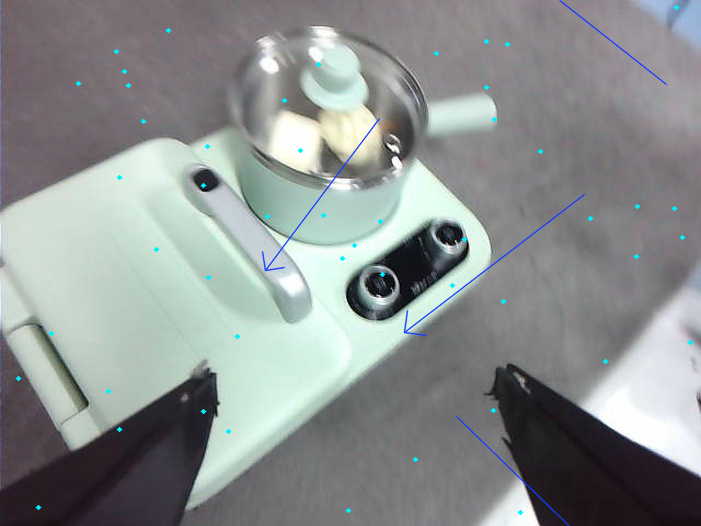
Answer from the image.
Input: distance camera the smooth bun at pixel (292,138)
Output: Around 15.6 in.
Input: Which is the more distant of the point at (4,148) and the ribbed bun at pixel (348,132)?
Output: The point at (4,148) is the farther one.
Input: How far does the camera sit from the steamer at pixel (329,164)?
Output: Its depth is about 16.2 in.
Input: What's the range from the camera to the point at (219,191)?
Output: Approximately 14.2 in.
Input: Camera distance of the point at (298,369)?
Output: About 13.8 in from the camera.
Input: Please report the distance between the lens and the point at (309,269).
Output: Estimated at 16.7 in.
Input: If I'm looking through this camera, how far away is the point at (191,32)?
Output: 23.9 in from the camera.
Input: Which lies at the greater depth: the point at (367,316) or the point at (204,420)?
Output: That would be the point at (367,316).
